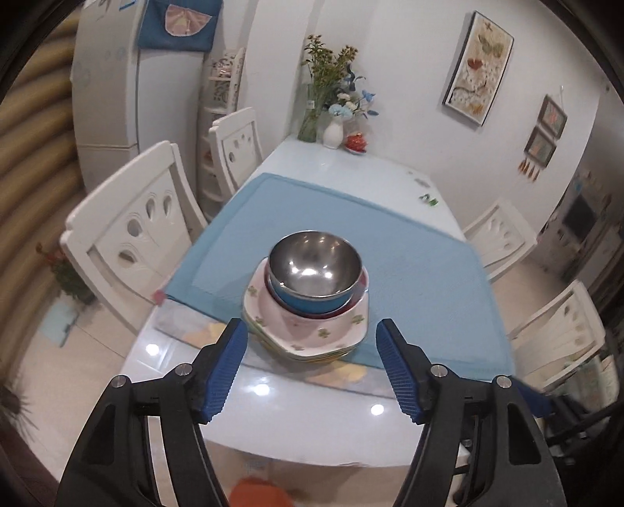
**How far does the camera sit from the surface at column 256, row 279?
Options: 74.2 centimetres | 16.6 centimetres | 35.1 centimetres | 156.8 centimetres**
35.1 centimetres

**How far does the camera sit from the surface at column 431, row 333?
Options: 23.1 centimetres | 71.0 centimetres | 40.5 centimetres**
40.5 centimetres

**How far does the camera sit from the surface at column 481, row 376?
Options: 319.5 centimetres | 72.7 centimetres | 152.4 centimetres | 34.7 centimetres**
34.7 centimetres

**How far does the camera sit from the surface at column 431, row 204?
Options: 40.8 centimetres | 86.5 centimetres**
86.5 centimetres

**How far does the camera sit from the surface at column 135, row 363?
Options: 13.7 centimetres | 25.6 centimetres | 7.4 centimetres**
25.6 centimetres

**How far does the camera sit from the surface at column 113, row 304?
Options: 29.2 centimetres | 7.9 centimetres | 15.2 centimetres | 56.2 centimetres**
29.2 centimetres

